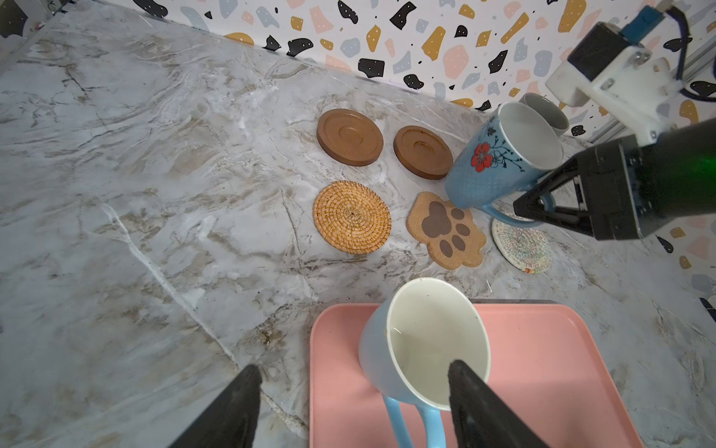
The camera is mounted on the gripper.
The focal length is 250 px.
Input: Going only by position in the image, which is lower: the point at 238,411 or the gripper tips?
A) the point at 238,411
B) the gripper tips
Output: A)
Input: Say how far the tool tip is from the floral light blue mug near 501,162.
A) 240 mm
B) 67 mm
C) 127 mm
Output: A)
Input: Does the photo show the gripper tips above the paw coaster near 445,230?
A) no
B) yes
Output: A)
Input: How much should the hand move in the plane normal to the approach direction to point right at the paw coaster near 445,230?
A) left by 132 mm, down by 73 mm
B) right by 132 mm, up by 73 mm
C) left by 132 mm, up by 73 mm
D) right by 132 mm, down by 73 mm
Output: D)
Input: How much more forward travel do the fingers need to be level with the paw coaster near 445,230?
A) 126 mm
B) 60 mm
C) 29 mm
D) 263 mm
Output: D)
